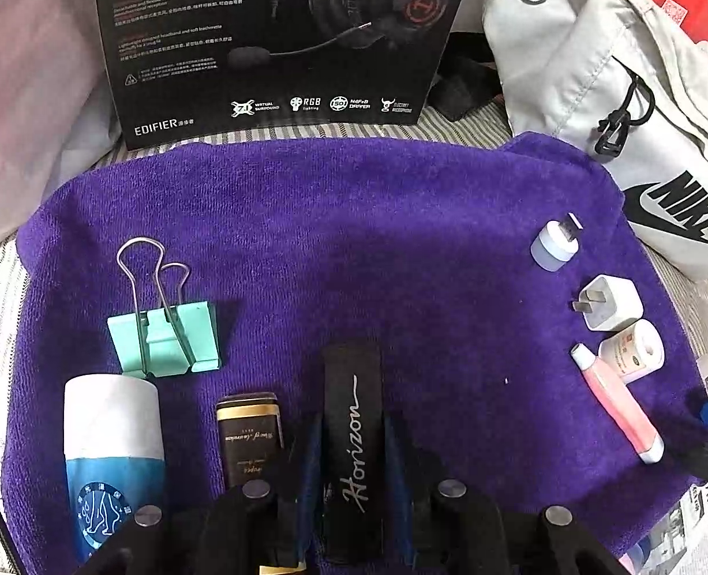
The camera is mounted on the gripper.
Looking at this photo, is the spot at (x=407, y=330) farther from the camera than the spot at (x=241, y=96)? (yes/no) no
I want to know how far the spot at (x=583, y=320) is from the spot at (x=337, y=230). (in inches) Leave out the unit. 5.8
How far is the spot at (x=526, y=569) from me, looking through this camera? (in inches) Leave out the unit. 2.1
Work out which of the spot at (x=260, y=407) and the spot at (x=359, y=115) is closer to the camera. spot at (x=260, y=407)
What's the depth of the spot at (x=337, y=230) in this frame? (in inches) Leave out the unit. 6.7
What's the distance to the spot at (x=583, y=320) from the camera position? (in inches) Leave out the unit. 6.8
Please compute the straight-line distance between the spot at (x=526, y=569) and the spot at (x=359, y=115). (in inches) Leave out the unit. 10.2
